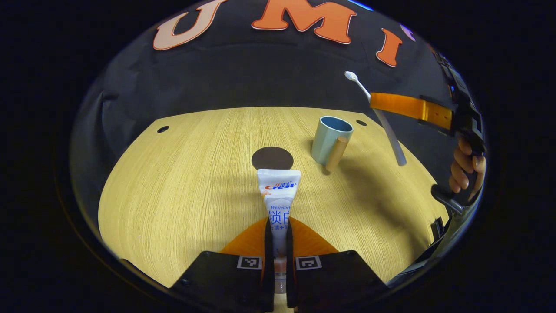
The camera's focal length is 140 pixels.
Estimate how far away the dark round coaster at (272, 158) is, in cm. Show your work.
True size ≈ 9.1 cm
Edge pixels: (251, 158), (292, 157)
Size in pixels = sqrt((292 - 251)^2 + (158 - 157)^2) = 41 px
Depth = focal length * true size / size in pixels = 140 * 9.1 / 41 = 31.1 cm
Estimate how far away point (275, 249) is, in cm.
9.0
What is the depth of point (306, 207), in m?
0.22
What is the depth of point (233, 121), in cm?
42.7
